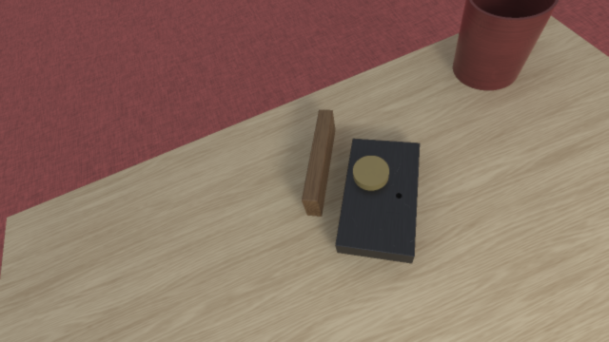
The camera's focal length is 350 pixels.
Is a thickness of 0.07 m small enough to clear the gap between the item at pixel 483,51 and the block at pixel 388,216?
yep
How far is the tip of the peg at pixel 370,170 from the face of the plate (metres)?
0.01 m
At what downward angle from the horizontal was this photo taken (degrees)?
57°
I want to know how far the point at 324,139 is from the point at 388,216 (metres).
0.11 m
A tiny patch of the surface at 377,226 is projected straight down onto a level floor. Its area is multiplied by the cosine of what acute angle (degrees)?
0°
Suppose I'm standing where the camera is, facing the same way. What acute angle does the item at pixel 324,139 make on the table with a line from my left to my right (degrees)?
80°
